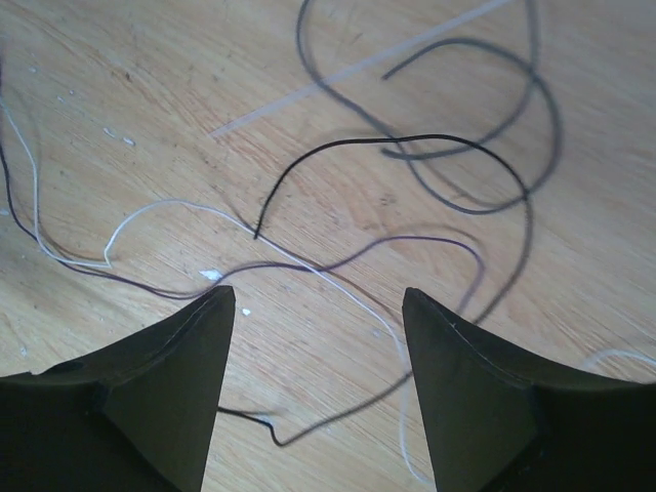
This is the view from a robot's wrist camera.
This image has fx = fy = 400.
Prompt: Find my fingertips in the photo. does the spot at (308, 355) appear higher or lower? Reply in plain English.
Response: The spot at (308, 355) is lower in the photo.

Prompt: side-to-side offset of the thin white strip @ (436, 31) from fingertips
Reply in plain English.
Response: It's 0.069 m to the right.

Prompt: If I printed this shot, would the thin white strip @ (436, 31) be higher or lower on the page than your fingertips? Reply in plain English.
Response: The thin white strip @ (436, 31) is higher in the shot.

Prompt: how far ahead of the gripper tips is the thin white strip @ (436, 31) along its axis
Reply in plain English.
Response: Roughly 0.172 m ahead of the tips.

